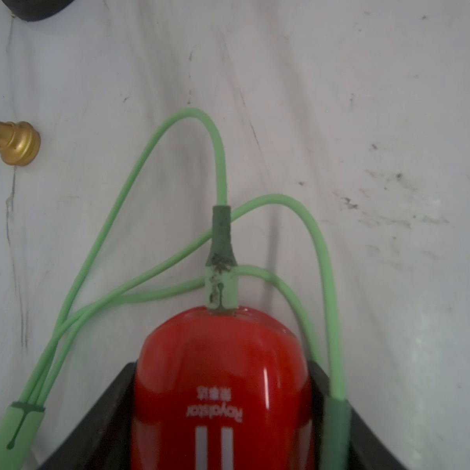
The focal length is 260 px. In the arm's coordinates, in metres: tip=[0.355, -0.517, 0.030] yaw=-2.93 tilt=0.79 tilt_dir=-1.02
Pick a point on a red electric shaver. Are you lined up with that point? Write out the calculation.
Red electric shaver: pixel (224, 385)
Spot straight below the gripper: (224, 378)
Gap right in the picture ≈ 0.010 m
Gap up in the picture ≈ 0.005 m, after correcting for the viewing angle (in raw pixels, the point is below the landing spot)
Picture right, in the arm's axes = (cos(yaw), sin(yaw)) = (cos(-2.93), sin(-2.93)) = (-0.978, -0.210)
Picture up, in the arm's axes = (-sin(yaw), cos(yaw)) = (0.210, -0.978)
Move = gap right · picture right + gap up · picture up = 0.010 · (-0.978, -0.210) + 0.005 · (0.210, -0.978) = (-0.009, -0.007) m
Goal = tip + move = (0.355, -0.517) + (-0.009, -0.007) = (0.346, -0.524) m
Length of the move = √((-0.009)² + (-0.007)²) = 0.011 m
Lined up (within 0.02 m)? 0.011 < 0.02, so yes
